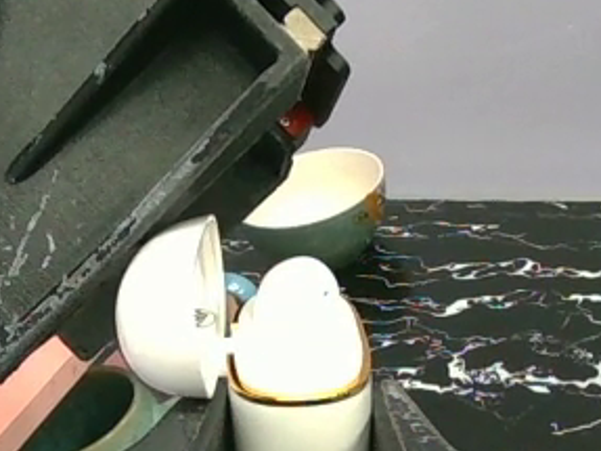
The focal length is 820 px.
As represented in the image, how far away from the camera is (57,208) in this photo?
0.471ft

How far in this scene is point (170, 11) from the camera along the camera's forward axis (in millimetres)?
141

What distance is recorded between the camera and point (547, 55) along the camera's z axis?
0.815 meters

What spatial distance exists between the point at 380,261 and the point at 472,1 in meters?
0.271

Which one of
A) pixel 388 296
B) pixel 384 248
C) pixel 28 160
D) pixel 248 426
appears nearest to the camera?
pixel 248 426

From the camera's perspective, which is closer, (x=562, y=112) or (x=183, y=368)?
(x=183, y=368)

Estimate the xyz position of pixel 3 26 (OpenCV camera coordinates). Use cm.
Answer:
(-5.1, -3.4, 14.4)

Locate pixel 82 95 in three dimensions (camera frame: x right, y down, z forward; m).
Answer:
(-0.037, -0.022, 0.142)

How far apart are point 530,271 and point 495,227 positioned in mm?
87

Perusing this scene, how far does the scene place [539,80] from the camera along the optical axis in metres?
0.830

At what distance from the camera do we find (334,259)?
0.785 metres

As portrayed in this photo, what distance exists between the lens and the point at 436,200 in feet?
2.873

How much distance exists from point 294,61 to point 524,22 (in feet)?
2.390

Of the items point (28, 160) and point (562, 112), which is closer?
point (28, 160)

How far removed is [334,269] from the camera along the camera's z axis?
79.8cm

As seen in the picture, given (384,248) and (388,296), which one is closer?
(388,296)

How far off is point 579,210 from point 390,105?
0.799 ft

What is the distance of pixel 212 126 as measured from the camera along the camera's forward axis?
0.144 metres

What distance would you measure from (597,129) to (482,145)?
0.398ft

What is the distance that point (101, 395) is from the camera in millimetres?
531

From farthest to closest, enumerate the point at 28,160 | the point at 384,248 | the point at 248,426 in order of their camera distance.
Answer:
the point at 384,248 > the point at 28,160 > the point at 248,426

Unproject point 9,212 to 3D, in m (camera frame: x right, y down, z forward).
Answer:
(-0.051, -0.002, 0.143)
